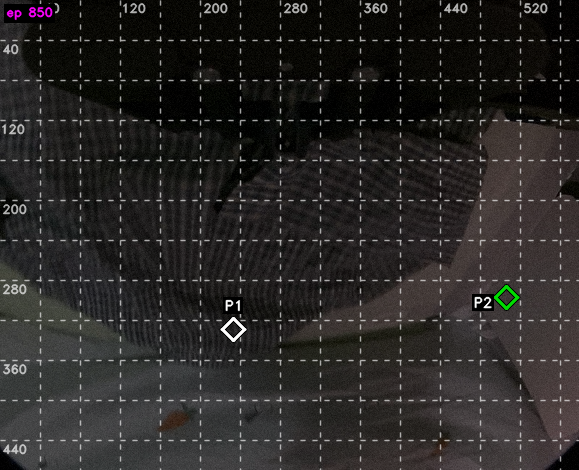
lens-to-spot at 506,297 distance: 478 mm
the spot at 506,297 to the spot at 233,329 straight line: 638 mm
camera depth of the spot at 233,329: 319 mm
